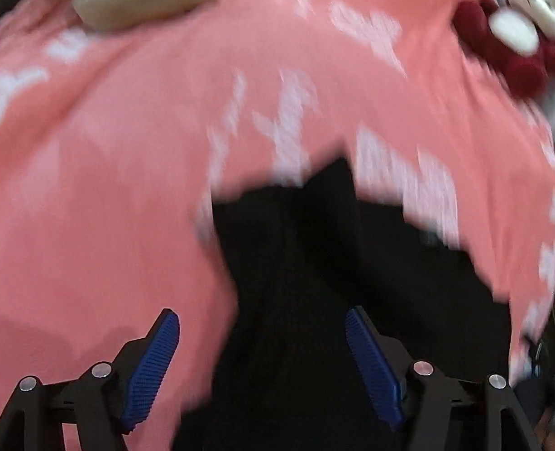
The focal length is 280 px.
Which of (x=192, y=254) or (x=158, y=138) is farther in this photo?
(x=158, y=138)

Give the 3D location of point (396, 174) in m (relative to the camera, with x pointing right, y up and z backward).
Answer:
(0.142, 0.062, -0.310)

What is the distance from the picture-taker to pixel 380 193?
0.923 feet

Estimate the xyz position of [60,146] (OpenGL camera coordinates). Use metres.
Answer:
(-0.196, 0.075, -0.192)

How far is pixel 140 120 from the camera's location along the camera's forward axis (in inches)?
8.68

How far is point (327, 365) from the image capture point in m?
0.168

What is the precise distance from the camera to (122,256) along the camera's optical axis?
0.549ft

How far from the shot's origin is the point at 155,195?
0.630 ft

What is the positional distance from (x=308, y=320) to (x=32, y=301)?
0.644 feet

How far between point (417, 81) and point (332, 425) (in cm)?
75.3

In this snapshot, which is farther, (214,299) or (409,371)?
(214,299)

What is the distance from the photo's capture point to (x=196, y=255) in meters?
0.183

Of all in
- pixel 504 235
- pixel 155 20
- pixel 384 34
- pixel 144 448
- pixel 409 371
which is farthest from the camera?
pixel 384 34

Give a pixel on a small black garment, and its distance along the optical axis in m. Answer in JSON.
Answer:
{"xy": [307, 322], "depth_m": 0.180}

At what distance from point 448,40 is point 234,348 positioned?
102.3 cm

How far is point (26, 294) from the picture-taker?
0.133 meters

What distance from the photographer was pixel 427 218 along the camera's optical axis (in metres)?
0.305

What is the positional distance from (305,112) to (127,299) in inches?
9.87
